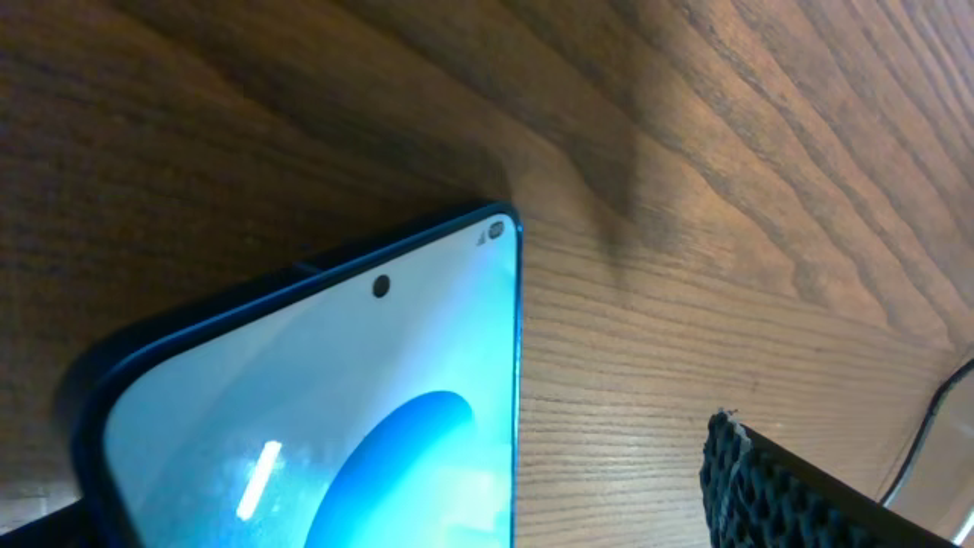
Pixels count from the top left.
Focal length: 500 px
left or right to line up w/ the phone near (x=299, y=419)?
Pretty sure it's left.
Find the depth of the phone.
I'd say 8.0 centimeters.
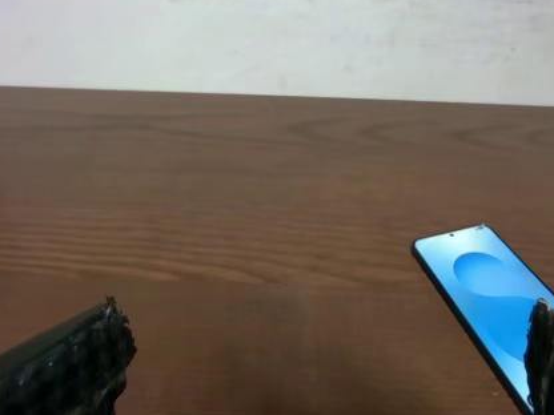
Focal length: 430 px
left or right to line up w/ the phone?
Pretty sure it's right.
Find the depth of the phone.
I'd say 31.3 centimeters.
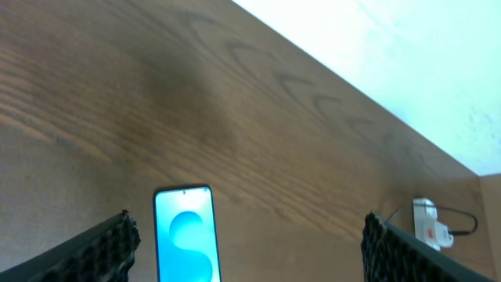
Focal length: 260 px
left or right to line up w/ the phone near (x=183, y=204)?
Pretty sure it's left.
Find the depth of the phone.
I'd say 32.0 centimeters.
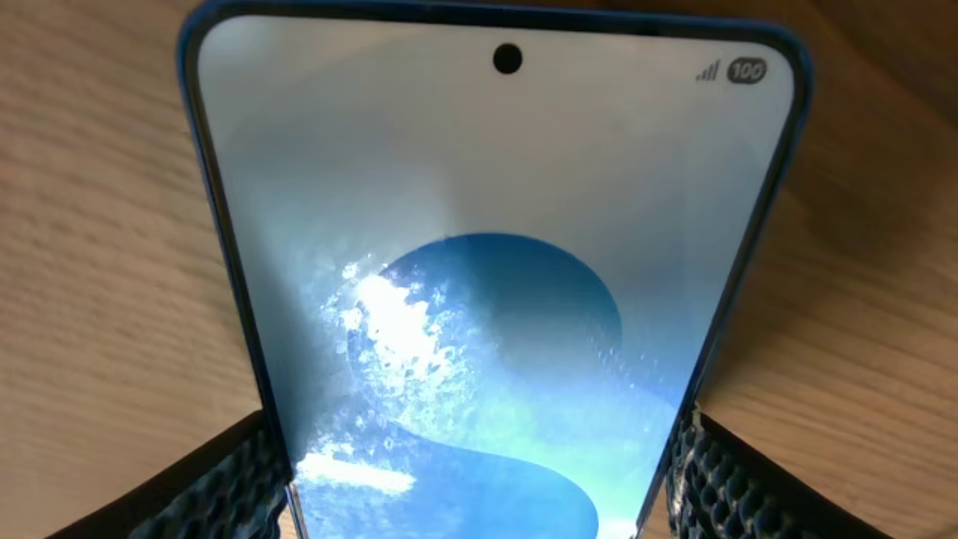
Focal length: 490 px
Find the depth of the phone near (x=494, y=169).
I'd say 6.7 centimeters.
